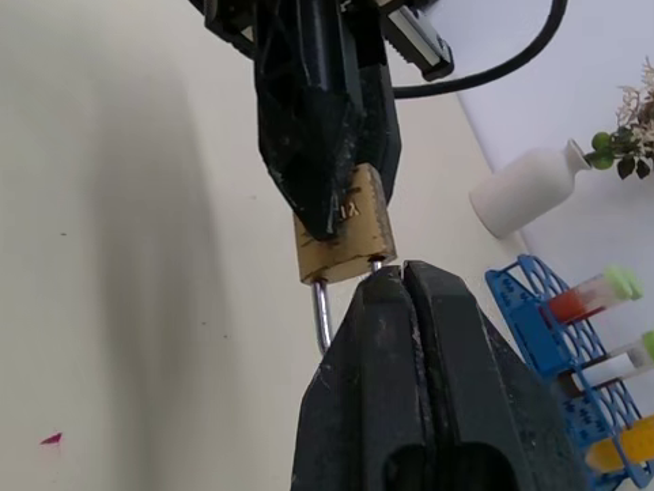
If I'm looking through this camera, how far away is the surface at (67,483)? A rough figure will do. 180 mm
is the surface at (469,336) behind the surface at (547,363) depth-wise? no
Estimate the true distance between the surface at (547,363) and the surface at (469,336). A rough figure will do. 499 mm
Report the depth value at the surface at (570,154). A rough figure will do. 622 mm
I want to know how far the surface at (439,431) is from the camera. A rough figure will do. 61 mm
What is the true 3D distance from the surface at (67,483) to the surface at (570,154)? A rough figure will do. 612 mm
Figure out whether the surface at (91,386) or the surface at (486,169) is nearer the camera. the surface at (91,386)
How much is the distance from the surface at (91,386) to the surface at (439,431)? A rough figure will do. 176 mm
